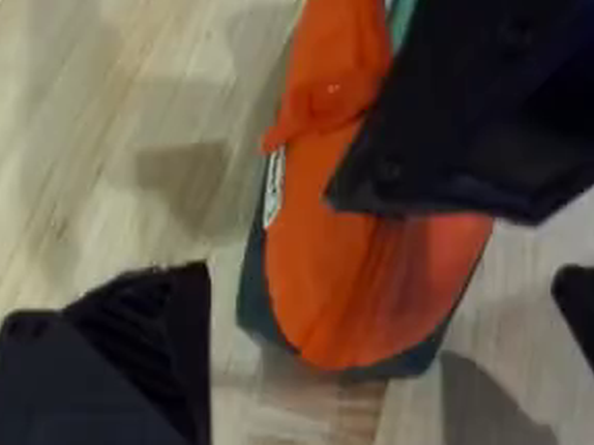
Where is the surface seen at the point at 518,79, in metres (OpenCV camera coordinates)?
(0.039, -0.026, 0.140)

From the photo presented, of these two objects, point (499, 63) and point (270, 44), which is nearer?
point (499, 63)

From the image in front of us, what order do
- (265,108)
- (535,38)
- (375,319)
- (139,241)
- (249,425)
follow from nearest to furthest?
(535,38), (375,319), (249,425), (139,241), (265,108)

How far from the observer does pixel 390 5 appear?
0.315 m

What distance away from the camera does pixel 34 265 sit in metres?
0.298

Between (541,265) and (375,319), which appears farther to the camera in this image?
(541,265)

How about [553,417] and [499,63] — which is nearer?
[499,63]

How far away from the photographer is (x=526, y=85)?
0.462 feet

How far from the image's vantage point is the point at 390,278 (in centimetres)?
24.2

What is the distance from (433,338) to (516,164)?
0.144m

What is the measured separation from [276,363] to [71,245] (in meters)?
0.097

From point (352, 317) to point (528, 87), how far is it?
0.398 ft

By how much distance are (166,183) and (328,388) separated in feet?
0.361

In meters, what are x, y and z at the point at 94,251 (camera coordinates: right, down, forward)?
(-0.084, 0.012, 0.305)

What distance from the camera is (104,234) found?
0.309m

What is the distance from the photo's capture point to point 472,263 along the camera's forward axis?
28.0 cm

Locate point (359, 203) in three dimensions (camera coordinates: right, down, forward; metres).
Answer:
(0.015, -0.005, 0.188)

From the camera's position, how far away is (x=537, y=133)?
0.484 feet

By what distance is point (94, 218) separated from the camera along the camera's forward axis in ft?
1.022

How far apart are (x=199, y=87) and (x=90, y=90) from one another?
51mm

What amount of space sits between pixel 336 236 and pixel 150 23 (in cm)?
17.8

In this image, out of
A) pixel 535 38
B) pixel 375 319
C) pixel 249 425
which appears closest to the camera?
pixel 535 38

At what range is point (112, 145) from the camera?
1.078 ft
